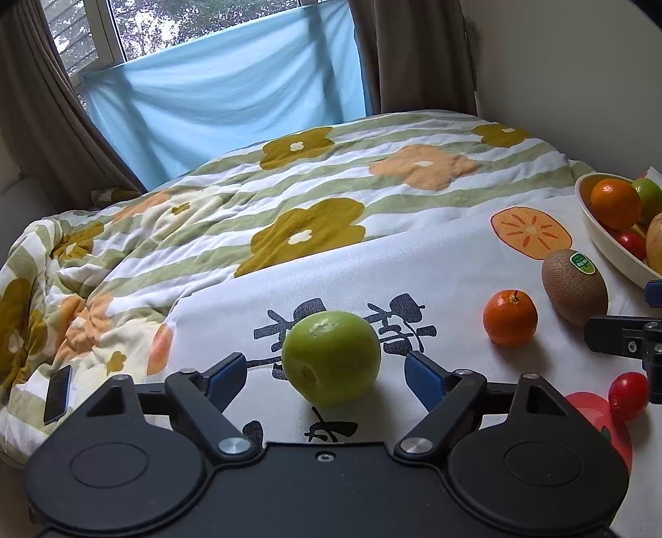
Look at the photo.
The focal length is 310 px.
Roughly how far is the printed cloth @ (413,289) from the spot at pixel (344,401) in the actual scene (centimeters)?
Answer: 10.3
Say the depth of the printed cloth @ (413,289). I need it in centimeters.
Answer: 22.4
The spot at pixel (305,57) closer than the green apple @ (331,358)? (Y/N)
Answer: N
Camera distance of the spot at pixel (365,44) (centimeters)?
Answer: 105.3
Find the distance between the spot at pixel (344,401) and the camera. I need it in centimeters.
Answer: 16.1
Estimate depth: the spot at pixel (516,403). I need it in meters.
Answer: 0.074
